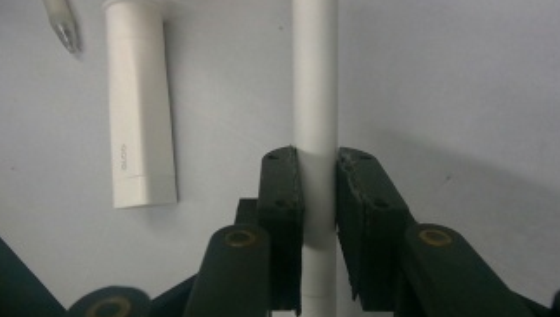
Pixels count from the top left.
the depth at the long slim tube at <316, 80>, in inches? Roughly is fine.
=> 3
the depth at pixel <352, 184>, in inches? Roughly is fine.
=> 3
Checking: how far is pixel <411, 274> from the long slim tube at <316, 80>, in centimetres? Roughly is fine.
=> 5
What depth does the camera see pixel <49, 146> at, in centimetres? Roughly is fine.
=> 21
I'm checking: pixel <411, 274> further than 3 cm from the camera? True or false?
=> True.
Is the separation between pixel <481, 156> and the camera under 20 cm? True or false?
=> True.
